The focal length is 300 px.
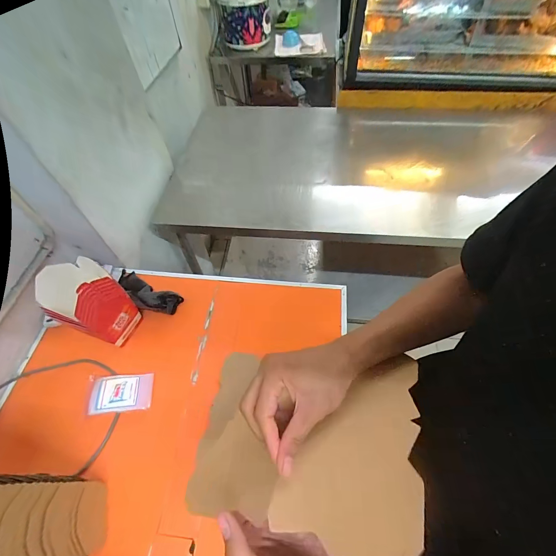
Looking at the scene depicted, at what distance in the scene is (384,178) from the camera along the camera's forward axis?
1416 mm

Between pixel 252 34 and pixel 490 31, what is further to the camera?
pixel 252 34

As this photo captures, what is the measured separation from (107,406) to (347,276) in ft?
4.073

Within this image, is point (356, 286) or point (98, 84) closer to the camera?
point (98, 84)

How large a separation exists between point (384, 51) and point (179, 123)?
904 mm

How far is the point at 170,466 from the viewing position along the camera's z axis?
0.761 metres

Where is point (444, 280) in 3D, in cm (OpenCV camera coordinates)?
(22.9, 0.3, 41.0)

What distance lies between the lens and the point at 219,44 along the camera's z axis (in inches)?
56.43

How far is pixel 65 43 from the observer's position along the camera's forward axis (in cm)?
58.4

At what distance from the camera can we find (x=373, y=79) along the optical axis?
1158 millimetres

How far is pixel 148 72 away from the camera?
102.8 cm

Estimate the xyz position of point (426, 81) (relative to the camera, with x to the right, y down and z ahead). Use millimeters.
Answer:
(566, -750, 1134)

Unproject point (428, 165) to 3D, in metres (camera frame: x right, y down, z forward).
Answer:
(0.679, -0.506, 1.341)

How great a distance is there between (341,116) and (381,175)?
341mm

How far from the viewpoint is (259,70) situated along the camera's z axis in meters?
2.039

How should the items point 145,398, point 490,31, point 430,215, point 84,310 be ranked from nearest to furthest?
1. point 84,310
2. point 145,398
3. point 430,215
4. point 490,31

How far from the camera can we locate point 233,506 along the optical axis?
0.931 ft

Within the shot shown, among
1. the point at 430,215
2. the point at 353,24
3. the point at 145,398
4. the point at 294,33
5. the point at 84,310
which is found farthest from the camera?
the point at 294,33

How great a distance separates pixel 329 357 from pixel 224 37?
1677 millimetres

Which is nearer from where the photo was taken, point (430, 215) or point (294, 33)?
point (430, 215)

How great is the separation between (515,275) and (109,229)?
886 millimetres

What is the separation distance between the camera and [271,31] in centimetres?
144.7
